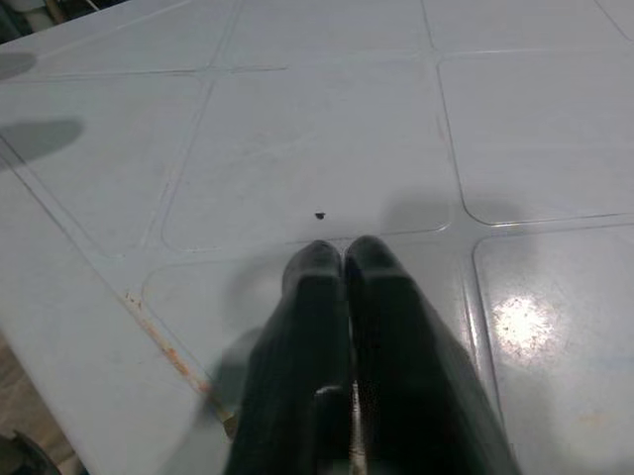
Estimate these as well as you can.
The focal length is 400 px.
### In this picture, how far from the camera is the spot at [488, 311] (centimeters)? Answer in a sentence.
From the viewpoint of this photo, the spot at [488, 311] is 11.0 centimeters away.

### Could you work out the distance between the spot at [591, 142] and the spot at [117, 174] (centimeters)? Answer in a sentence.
A string stretched from the spot at [591, 142] to the spot at [117, 174] would measure 18.3 centimeters.

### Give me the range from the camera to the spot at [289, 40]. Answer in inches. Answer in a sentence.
Seen from the camera, the spot at [289, 40] lies at a depth of 8.0 inches.

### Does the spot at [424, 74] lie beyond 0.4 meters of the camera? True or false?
False.

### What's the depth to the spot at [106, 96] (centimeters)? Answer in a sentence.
The spot at [106, 96] has a depth from the camera of 18.8 centimeters.

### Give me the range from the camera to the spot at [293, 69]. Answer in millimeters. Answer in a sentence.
The spot at [293, 69] appears at a camera distance of 192 millimeters.

